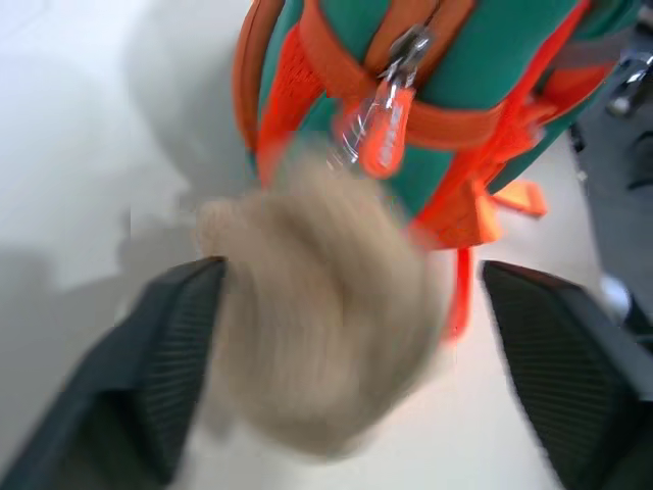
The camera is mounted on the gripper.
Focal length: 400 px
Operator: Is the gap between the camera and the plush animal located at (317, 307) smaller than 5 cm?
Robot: no
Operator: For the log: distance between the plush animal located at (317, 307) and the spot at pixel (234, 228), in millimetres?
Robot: around 31 mm
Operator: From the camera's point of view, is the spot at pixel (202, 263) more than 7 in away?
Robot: no
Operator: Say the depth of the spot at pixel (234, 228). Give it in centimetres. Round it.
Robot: around 10 cm
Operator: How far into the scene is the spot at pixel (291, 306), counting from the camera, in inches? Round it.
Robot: around 4 in
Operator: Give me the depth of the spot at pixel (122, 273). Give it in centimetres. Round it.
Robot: around 16 cm
